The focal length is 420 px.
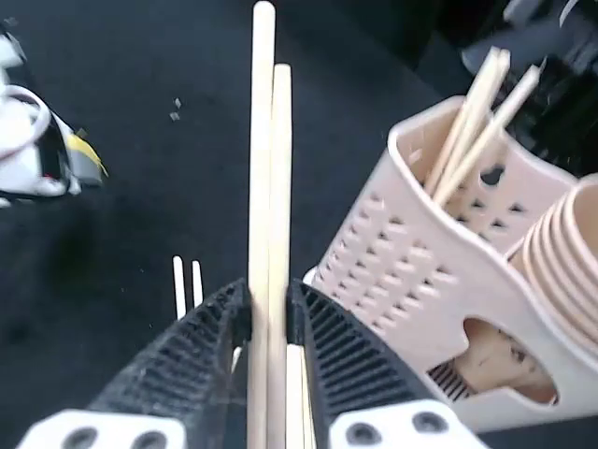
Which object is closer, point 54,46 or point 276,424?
point 276,424

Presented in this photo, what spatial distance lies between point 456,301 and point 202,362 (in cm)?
15.6

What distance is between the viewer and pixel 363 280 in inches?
10.36

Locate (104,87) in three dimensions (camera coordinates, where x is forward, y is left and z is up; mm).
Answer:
(373, 181, 121)

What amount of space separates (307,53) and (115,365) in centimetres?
35.7

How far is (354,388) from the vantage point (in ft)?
0.285

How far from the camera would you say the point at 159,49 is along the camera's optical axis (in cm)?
41.1

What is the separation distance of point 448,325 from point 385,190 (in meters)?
0.083

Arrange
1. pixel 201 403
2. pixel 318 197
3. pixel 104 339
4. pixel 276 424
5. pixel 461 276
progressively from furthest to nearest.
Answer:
pixel 318 197 > pixel 104 339 > pixel 461 276 > pixel 276 424 > pixel 201 403

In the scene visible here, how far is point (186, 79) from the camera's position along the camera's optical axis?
0.398 metres

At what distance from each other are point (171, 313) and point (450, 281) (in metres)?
0.186

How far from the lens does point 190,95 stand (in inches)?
15.31

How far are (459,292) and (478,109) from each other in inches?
3.89

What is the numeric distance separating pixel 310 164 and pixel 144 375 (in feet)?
1.015

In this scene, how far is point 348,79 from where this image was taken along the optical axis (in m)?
0.455

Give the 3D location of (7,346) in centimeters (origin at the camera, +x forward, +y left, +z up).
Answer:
(25.8, 18.6, -7.5)

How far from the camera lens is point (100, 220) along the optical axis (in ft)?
1.018

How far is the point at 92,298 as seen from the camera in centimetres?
28.3

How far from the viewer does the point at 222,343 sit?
9.9 cm

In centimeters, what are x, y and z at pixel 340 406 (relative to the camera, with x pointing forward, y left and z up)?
(8.3, -0.6, -3.5)

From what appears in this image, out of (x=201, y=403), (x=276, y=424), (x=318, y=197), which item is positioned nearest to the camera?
(x=201, y=403)

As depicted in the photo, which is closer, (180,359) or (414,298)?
(180,359)
